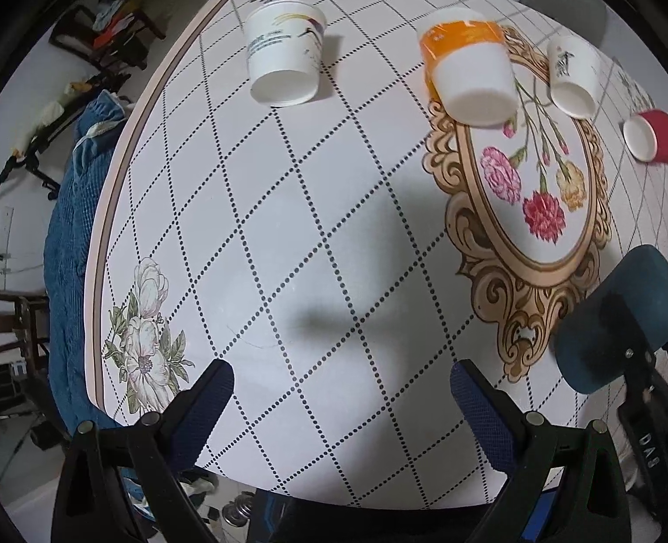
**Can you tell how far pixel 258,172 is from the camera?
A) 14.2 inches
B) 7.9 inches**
B) 7.9 inches

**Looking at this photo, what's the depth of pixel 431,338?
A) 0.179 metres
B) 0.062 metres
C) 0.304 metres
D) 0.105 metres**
A) 0.179 metres

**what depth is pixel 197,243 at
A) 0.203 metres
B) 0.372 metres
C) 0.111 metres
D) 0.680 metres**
A) 0.203 metres

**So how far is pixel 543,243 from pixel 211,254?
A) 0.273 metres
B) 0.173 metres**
A) 0.273 metres

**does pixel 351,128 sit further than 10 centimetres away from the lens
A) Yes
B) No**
A) Yes

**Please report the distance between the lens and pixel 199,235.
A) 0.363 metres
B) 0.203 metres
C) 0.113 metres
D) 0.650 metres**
B) 0.203 metres

